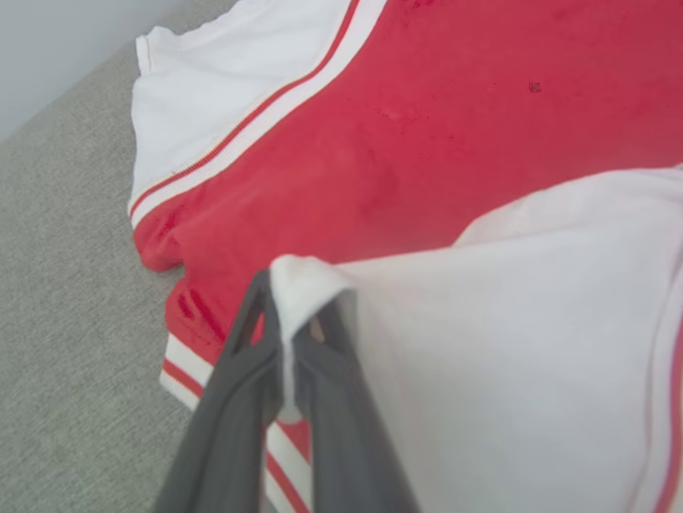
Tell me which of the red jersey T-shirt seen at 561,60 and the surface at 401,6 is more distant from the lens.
surface at 401,6
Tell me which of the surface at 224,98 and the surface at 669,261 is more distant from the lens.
surface at 224,98
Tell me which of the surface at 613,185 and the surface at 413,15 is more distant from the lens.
surface at 413,15
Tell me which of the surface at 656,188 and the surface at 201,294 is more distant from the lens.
surface at 201,294
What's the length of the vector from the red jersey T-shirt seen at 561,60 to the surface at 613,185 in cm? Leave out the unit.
5.8
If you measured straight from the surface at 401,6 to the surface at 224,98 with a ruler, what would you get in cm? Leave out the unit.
8.8
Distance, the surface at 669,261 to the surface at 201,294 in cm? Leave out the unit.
14.7
